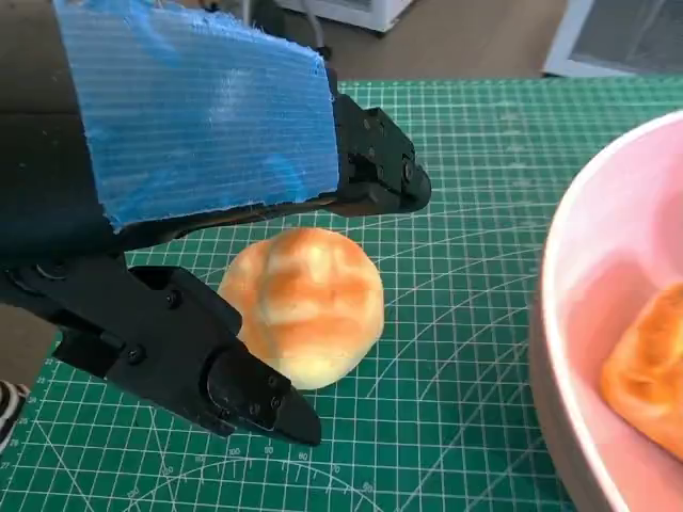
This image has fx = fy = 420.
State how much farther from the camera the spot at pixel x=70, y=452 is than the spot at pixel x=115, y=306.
12.0 cm
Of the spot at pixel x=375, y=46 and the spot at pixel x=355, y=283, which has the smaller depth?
the spot at pixel x=355, y=283
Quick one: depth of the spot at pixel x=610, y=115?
28.1 cm
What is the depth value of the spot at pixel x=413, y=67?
134.0 cm
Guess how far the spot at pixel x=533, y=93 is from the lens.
29.7 cm
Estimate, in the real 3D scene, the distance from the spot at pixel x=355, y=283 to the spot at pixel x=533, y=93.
21.8 cm
